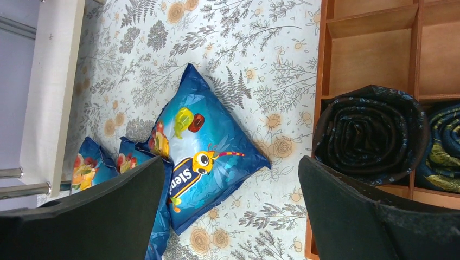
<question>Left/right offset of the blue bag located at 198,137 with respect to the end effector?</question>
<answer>1.9 inches left</answer>
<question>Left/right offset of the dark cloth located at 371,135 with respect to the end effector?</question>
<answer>5.6 inches right</answer>
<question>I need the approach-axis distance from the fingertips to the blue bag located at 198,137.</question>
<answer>5.0 inches</answer>
